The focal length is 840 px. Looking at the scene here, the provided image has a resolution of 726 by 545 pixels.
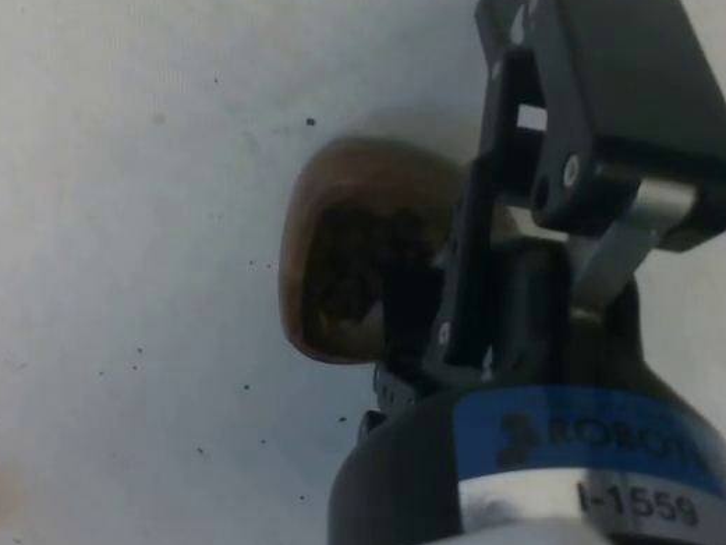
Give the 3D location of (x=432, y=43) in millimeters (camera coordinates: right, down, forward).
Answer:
(20, -65, 242)

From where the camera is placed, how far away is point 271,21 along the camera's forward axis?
0.238 metres

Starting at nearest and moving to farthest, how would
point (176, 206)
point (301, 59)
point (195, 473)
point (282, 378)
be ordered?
point (301, 59), point (176, 206), point (282, 378), point (195, 473)

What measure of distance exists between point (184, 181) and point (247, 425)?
0.422 feet

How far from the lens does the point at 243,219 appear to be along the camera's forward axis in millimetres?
286

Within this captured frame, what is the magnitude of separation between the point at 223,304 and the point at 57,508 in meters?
0.165

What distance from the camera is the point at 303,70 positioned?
24.8 cm

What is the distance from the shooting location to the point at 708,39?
0.242m

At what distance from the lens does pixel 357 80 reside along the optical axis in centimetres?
25.0

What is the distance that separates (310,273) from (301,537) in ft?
0.621

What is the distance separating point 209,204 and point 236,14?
0.224ft

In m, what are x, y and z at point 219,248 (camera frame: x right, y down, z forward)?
(-0.050, -0.008, 0.294)

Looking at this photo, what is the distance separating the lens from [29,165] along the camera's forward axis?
0.271 metres

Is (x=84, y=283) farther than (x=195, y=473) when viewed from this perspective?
No

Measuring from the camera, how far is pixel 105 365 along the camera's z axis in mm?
336

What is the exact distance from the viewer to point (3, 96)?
0.254 meters

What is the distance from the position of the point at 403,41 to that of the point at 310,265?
0.082m

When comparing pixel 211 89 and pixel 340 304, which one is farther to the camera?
pixel 340 304

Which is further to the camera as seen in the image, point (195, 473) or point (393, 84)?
point (195, 473)

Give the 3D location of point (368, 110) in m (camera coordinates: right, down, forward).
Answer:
(0.002, -0.049, 0.257)

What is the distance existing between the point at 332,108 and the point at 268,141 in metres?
0.024

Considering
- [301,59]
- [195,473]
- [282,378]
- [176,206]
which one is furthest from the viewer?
[195,473]

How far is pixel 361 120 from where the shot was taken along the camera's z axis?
259mm
